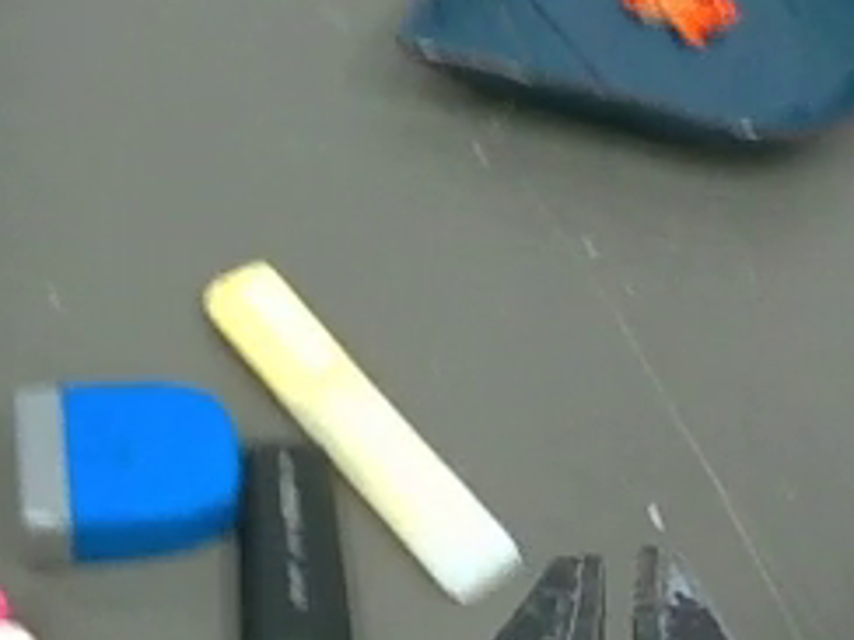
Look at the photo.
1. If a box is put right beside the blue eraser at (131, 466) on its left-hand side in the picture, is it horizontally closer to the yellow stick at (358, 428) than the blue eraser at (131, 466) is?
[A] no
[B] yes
A
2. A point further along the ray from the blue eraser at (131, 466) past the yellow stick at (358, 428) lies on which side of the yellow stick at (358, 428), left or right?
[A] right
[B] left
A
